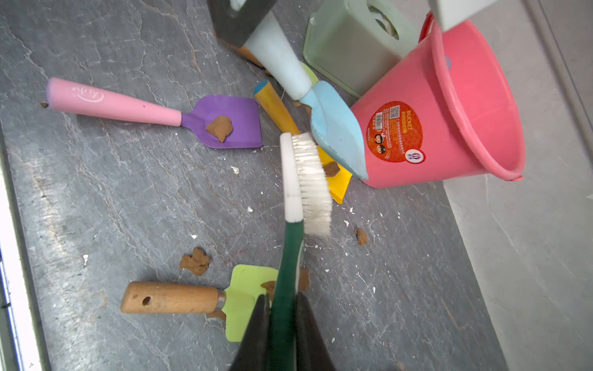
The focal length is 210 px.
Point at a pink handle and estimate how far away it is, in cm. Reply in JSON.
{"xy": [71, 97], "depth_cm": 17.2}
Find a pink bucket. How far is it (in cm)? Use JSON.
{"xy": [437, 115], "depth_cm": 23.1}
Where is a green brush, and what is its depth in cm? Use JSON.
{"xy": [307, 198], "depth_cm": 11.7}
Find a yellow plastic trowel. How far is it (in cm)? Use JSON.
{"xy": [149, 298], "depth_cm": 18.0}
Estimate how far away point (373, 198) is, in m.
0.39
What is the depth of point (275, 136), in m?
0.31
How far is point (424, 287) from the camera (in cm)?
40.7
